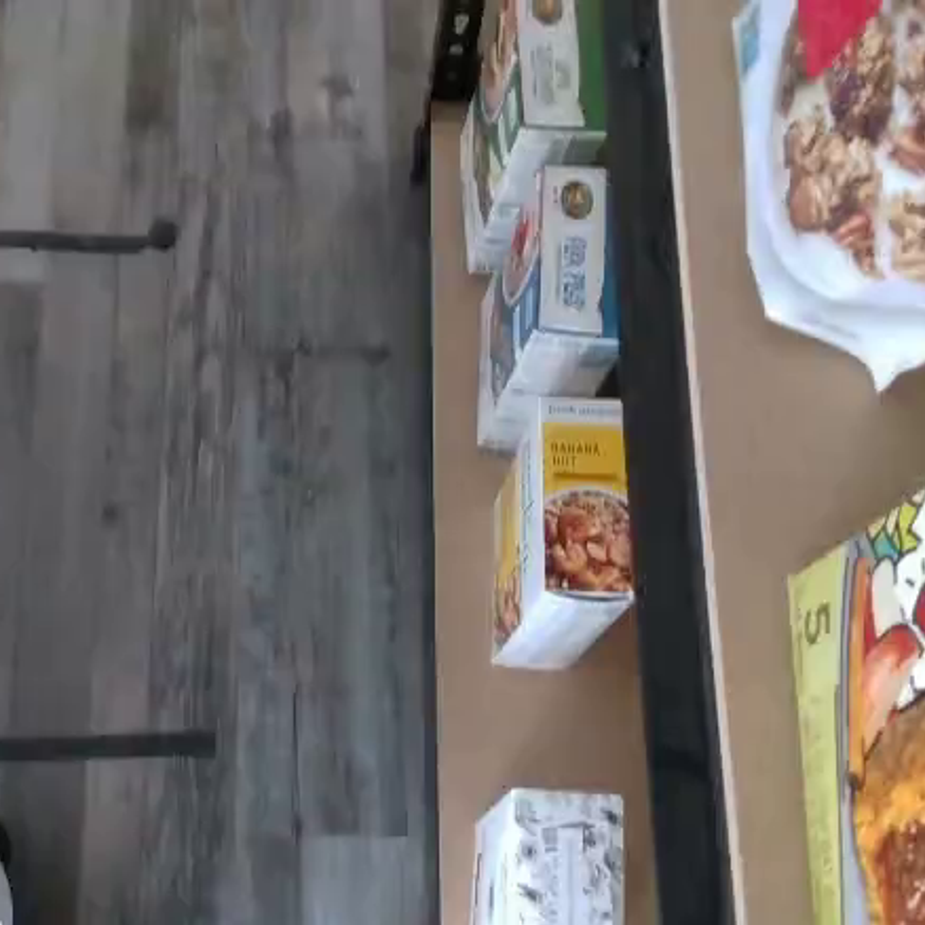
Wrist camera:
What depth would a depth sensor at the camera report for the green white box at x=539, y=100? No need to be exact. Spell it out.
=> Eight hundred sixty-nine millimetres
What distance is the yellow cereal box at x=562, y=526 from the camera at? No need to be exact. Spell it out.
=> Seven hundred ninety millimetres
